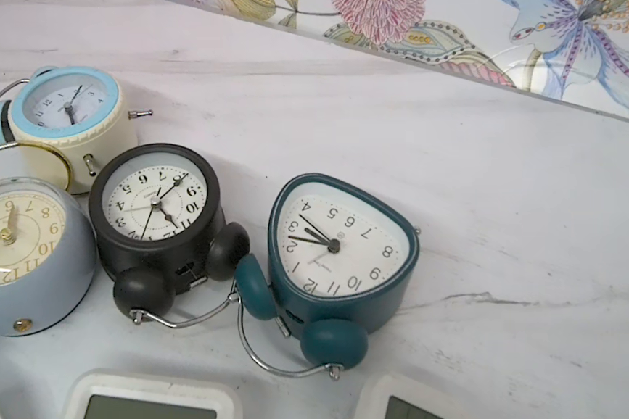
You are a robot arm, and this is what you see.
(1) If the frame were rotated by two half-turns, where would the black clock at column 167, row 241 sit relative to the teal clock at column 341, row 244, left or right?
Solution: left
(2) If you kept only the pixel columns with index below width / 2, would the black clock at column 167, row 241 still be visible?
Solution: yes
